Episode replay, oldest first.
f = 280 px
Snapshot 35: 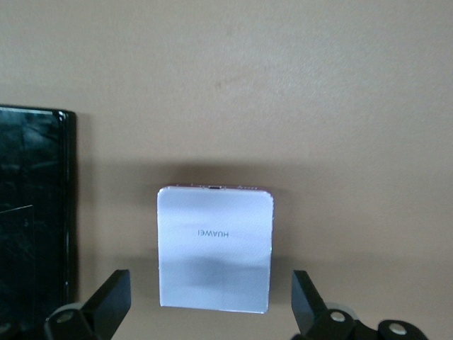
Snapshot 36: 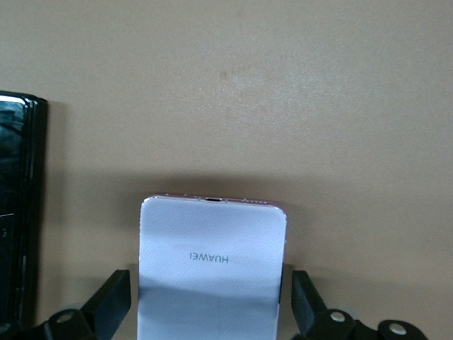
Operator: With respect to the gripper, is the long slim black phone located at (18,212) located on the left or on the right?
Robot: left
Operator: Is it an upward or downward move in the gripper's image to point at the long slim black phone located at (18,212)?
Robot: up
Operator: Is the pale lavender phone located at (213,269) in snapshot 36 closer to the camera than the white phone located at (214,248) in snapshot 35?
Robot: yes
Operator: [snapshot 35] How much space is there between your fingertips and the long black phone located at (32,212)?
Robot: 4.9 in
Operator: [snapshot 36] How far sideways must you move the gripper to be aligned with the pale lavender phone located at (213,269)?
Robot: right 0.1 in
